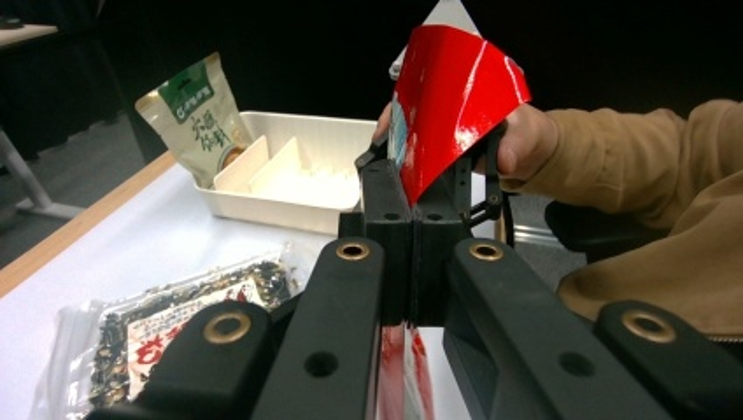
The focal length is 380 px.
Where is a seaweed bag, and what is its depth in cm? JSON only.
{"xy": [190, 111], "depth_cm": 45.5}
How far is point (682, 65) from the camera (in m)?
0.775
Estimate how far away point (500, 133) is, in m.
0.262
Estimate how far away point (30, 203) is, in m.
1.630
